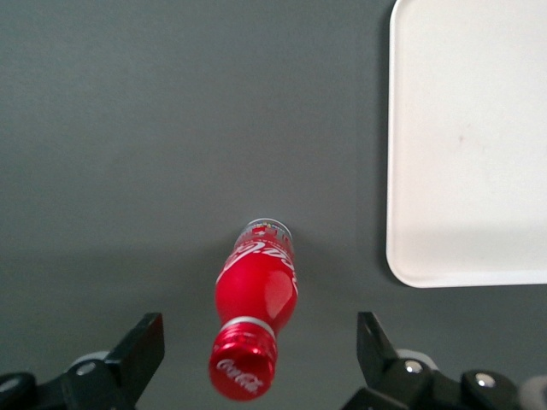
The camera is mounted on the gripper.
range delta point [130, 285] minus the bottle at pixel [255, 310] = 15.3 cm.
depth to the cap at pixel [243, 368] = 13.1 cm.
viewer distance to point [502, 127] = 29.6 cm.
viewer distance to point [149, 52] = 28.1 cm.
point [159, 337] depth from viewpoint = 14.0 cm.
